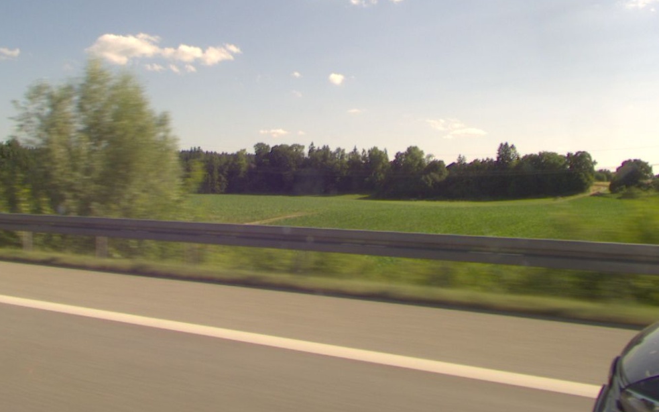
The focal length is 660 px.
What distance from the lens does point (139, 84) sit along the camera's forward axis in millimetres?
21762

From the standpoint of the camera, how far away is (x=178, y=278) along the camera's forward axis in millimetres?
9307

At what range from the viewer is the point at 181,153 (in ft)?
75.7

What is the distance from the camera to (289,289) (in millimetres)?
8524

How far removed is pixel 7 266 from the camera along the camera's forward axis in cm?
1009

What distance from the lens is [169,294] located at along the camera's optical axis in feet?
26.0

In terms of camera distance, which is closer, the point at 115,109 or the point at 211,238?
the point at 211,238

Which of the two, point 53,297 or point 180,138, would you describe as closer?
point 53,297

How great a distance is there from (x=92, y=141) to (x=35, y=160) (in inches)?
95.2

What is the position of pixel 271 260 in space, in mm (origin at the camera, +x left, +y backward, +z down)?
(1321, -14482, 1150)

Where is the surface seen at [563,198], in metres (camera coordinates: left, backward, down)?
(-3.71, -11.06, -0.13)

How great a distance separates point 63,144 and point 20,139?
4.77 ft

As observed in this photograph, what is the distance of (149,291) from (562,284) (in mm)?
6905

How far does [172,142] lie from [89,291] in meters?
15.0

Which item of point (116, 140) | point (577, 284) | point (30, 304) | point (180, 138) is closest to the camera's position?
point (30, 304)

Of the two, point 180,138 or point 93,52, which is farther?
point 180,138

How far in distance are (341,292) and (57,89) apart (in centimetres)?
1388

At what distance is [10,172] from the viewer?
61.0 feet

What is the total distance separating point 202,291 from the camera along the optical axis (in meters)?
8.28

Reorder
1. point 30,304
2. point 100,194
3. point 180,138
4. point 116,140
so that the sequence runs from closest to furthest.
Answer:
1. point 30,304
2. point 100,194
3. point 116,140
4. point 180,138

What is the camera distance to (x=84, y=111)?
1928 cm

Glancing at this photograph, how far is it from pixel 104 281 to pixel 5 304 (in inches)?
69.0

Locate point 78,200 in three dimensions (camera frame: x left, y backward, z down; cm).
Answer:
(663, -1677, -12)
